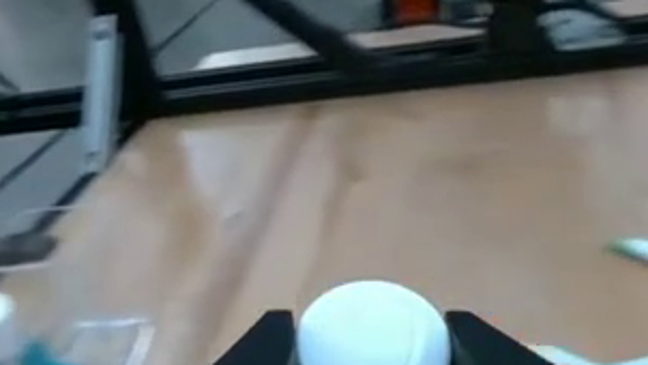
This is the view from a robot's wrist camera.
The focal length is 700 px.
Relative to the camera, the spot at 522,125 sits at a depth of 0.53 m.
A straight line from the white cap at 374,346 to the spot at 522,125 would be 0.46 m long.
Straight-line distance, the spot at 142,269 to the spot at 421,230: 0.18 m.
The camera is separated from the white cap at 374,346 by 0.10 m.
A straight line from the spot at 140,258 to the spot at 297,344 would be 0.39 m long.
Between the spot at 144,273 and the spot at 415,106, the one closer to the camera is the spot at 144,273.
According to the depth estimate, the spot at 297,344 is 0.10 m from the camera.
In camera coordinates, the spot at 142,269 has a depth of 0.45 m.
